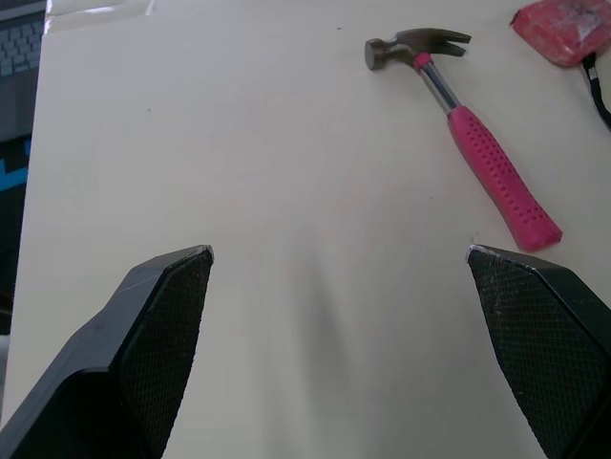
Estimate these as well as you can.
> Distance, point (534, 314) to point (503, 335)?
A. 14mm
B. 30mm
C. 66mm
A
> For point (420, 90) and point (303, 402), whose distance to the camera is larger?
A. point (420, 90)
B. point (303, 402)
A
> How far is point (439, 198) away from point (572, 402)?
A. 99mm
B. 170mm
B
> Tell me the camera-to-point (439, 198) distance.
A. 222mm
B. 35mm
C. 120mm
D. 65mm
A
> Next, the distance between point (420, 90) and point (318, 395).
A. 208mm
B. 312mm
A
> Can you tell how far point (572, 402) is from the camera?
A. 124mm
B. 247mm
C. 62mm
C
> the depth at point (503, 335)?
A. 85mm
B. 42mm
A
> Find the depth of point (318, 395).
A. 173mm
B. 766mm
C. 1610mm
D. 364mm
A
